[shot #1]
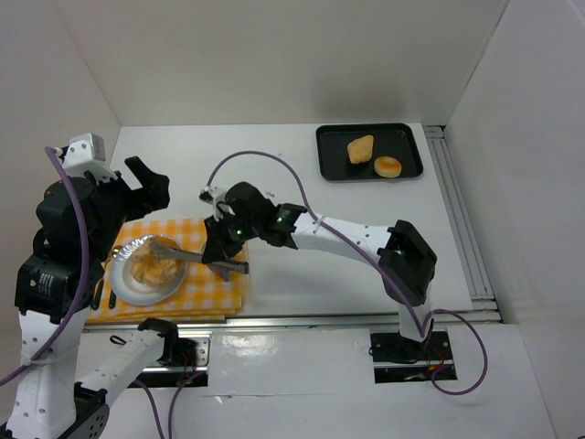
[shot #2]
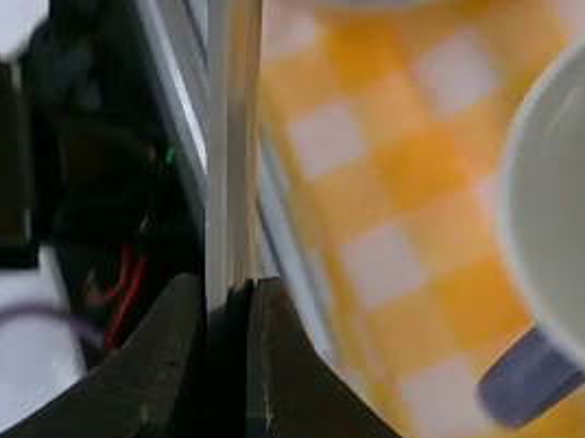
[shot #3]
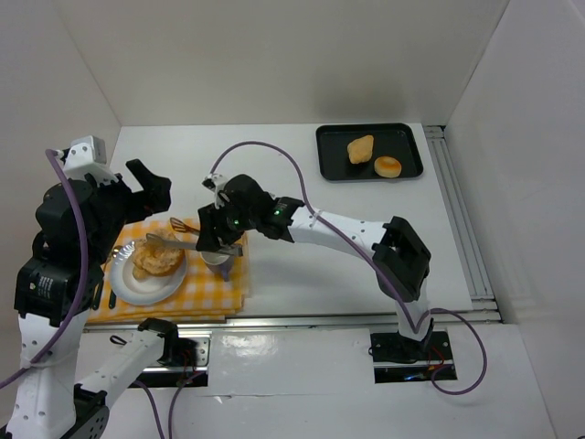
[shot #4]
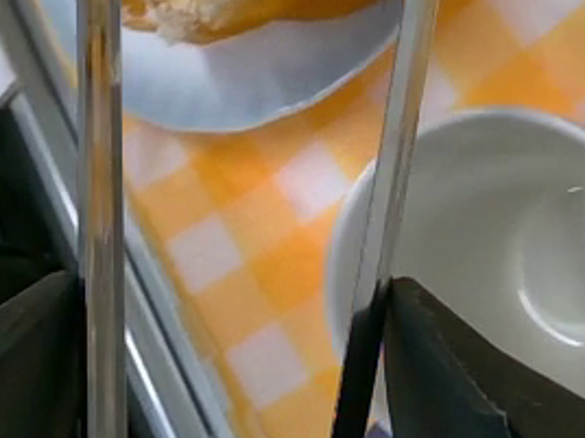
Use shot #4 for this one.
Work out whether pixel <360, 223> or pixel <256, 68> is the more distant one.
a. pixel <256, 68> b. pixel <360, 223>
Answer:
a
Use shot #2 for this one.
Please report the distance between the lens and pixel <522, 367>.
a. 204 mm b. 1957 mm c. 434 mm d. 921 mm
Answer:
a
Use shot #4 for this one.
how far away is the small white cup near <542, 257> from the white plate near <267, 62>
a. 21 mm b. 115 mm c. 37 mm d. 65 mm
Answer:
b
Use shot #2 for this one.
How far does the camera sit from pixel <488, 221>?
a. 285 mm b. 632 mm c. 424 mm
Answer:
a
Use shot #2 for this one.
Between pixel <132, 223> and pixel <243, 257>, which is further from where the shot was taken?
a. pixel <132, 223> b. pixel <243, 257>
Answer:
a
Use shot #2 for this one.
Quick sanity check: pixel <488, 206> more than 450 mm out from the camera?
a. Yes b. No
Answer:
b
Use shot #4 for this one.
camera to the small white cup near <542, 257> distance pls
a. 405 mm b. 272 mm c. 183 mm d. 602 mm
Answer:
b
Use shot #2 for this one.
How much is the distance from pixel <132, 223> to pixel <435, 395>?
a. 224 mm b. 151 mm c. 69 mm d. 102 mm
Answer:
b
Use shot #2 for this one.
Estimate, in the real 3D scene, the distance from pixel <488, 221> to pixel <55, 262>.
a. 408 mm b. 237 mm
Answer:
b
